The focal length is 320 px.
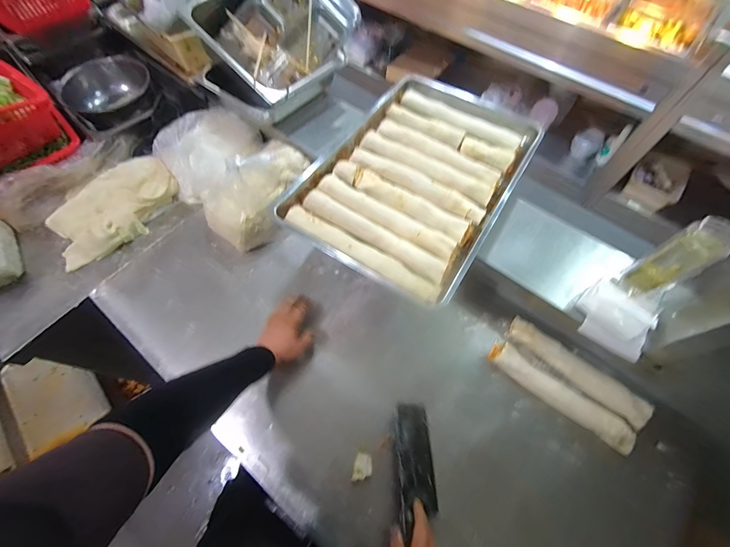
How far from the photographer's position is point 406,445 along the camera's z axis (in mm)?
569

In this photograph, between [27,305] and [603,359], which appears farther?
[27,305]

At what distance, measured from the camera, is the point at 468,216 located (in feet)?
2.290

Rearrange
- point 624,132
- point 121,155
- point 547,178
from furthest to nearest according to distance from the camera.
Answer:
point 547,178
point 624,132
point 121,155

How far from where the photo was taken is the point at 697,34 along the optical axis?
139.3 cm

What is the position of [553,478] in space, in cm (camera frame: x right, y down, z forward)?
(35.4, 38.5, 60.9)

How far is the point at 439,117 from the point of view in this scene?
0.823 metres

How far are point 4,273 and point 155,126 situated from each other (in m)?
0.519

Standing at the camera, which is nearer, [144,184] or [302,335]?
[302,335]

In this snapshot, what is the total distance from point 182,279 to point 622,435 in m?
0.976

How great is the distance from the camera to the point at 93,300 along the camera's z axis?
0.760m

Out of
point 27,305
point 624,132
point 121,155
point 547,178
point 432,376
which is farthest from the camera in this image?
point 547,178

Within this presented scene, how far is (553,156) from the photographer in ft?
6.691

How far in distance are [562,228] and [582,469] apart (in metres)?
0.474

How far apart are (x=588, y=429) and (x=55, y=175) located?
137.1 centimetres

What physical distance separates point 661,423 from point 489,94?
1.978 meters

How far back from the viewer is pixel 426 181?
73.3cm

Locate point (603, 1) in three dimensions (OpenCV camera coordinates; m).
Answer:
(1.160, -1.322, 1.574)

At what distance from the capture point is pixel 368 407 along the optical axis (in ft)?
2.226

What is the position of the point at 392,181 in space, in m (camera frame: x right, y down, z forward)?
(0.063, -0.207, 0.728)

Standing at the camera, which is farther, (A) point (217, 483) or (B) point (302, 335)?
(A) point (217, 483)

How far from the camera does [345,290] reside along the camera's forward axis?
0.754 metres

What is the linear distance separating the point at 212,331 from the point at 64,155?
25.80 inches
